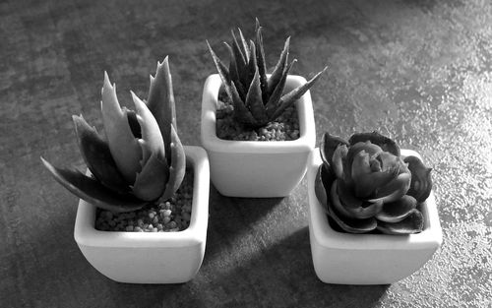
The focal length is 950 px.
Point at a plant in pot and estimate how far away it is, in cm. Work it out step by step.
Position in the image: (140, 189)
Opposite edges: (106, 75), (148, 281)
Span in pixels = √((148 - 106)² + (281 - 75)²) = 210 px
Actual span ≈ 10.0 cm
Distance from the camera = focal length · actual span / span in pixels = 950 · 10.0 / 210 = 45.2 cm
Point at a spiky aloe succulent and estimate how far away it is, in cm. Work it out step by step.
Position in the image: (128, 150)
Opposite edges: (92, 203), (167, 59)
Span in pixels = √((167 - 92)² + (203 - 59)²) = 162 px
Actual span ≈ 7.6 cm
Distance from the camera = focal length · actual span / span in pixels = 950 · 7.6 / 162 = 44.6 cm
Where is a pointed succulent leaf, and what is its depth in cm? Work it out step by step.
Position in the image: (119, 134)
Opposite edges: (104, 73), (132, 183)
Span in pixels = √((132 - 104)² + (183 - 73)²) = 114 px
Actual span ≈ 5.2 cm
Distance from the camera = focal length · actual span / span in pixels = 950 · 5.2 / 114 = 43.3 cm
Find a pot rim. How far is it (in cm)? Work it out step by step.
Position in the image: (153, 238)
Opposite edges: (79, 244), (208, 195)
Span in pixels = √((208 - 79)² + (244 - 195)²) = 138 px
Actual span ≈ 6.4 cm
Distance from the camera = focal length · actual span / span in pixels = 950 · 6.4 / 138 = 44.1 cm
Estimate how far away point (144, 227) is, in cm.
45.5
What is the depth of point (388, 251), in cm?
45.1
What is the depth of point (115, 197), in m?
0.45
